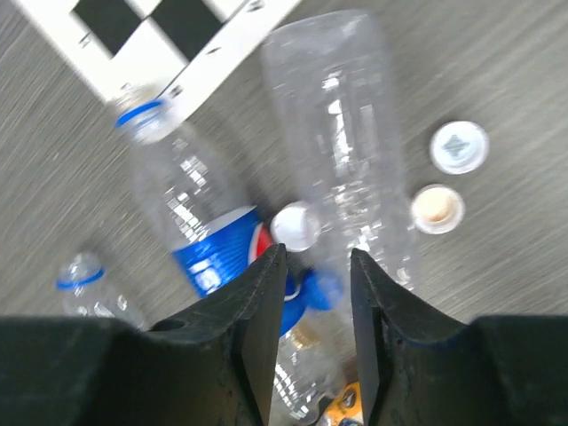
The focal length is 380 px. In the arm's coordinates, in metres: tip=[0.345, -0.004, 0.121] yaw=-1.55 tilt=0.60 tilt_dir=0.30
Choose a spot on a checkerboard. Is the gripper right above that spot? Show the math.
Checkerboard: at (170, 44)
Going straight down, the gripper lands at: (346, 198)
Gap right in the image ≈ -0.115 m
Gap up in the image ≈ 0.089 m
Image right, in the arm's axes = (cos(yaw), sin(yaw)) = (cos(-1.55), sin(-1.55)) = (0.021, -1.000)
Image up, in the arm's axes = (-sin(yaw), cos(yaw)) = (1.000, 0.021)
Move = gap right × image right + gap up × image up = -0.115 × (0.021, -1.000) + 0.089 × (1.000, 0.021) = (0.087, 0.117) m
New position = tip + move = (0.345, -0.004) + (0.087, 0.117) = (0.432, 0.113) m
Length of the move = √(0.087² + 0.117²) = 0.146 m
Lined up (within 0.02 m)? 0.146 ≥ 0.02, so no
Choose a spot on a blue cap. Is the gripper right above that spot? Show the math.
Blue cap: at (322, 290)
Going straight down, the gripper lands at: (346, 198)
Gap right in the image ≈ -0.016 m
Gap up in the image ≈ -0.071 m
Image right, in the arm's axes = (cos(yaw), sin(yaw)) = (cos(-1.55), sin(-1.55)) = (0.021, -1.000)
Image up, in the arm's axes = (-sin(yaw), cos(yaw)) = (1.000, 0.021)
Move = gap right × image right + gap up × image up = -0.016 × (0.021, -1.000) + (-0.071) × (1.000, 0.021) = (-0.071, 0.015) m
New position = tip + move = (0.345, -0.004) + (-0.071, 0.015) = (0.274, 0.011) m
Length of the move = √((-0.071)² + 0.015²) = 0.073 m
Lined up (within 0.02 m)? 0.073 ≥ 0.02, so no
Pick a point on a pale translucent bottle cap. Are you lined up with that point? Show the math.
Pale translucent bottle cap: at (296, 226)
Going straight down, the gripper lands at: (346, 198)
Gap right in the image ≈ -0.033 m
Gap up in the image ≈ -0.023 m
Image right, in the arm's axes = (cos(yaw), sin(yaw)) = (cos(-1.55), sin(-1.55)) = (0.021, -1.000)
Image up, in the arm's axes = (-sin(yaw), cos(yaw)) = (1.000, 0.021)
Move = gap right × image right + gap up × image up = -0.033 × (0.021, -1.000) + (-0.023) × (1.000, 0.021) = (-0.024, 0.033) m
New position = tip + move = (0.345, -0.004) + (-0.024, 0.033) = (0.321, 0.029) m
Length of the move = √((-0.024)² + 0.033²) = 0.041 m
Lined up (within 0.02 m)? 0.041 ≥ 0.02, so no
